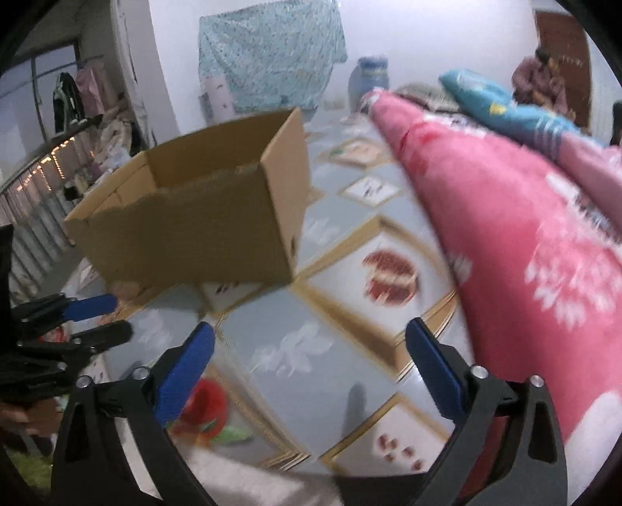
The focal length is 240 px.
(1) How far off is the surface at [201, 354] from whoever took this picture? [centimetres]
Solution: Roughly 9.4 cm.
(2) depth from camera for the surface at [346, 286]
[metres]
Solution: Roughly 0.202 m.
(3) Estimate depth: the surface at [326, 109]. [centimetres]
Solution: Roughly 193.7 cm.
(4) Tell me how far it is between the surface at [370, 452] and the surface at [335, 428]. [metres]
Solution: Roughly 0.029 m.
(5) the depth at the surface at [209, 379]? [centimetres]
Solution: Roughly 15.6 cm.
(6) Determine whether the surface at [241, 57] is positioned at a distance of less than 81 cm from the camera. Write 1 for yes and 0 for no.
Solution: 0
